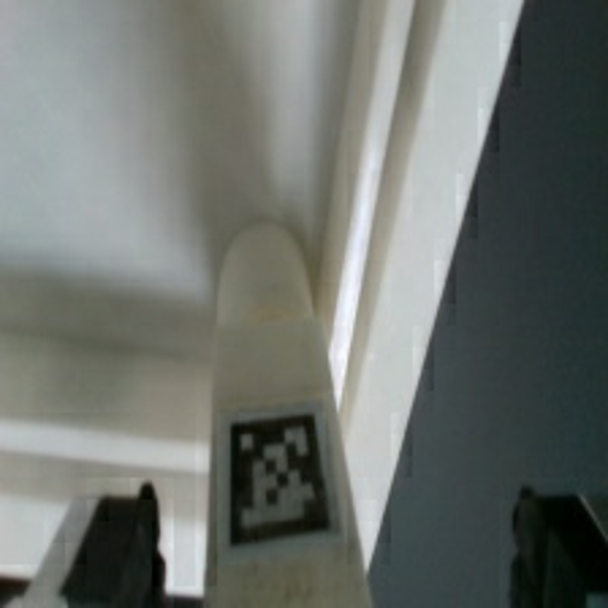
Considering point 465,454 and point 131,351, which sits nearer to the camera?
point 131,351

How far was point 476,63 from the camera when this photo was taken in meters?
0.11

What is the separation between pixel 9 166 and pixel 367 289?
4.41 inches

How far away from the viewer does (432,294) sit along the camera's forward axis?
13.4 cm

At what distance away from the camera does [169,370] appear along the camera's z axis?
15.5cm

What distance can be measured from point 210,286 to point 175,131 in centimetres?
3.3

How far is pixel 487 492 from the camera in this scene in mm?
207

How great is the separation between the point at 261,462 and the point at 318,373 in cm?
2.2

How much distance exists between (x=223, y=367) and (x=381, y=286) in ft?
0.17

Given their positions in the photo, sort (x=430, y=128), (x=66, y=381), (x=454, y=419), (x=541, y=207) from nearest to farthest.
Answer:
1. (x=430, y=128)
2. (x=66, y=381)
3. (x=541, y=207)
4. (x=454, y=419)

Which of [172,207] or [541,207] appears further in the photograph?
[541,207]

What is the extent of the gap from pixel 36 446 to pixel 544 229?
18.3 cm

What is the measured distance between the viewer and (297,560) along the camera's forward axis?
8.3 cm

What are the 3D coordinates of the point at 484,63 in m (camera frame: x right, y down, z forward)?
(0.046, -0.035, 0.113)

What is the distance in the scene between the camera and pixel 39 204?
13.6 cm

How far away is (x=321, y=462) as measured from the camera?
96 millimetres

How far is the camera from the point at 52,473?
0.14m

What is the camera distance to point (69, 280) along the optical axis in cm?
14.5

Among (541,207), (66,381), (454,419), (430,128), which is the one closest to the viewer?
(430,128)

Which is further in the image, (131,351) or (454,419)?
(454,419)

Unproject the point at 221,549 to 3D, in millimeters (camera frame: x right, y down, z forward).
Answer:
(-17, 28, 85)

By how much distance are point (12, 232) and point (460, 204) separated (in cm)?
13.9

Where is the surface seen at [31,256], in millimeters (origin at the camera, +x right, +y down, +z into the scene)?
(-91, -8, 141)
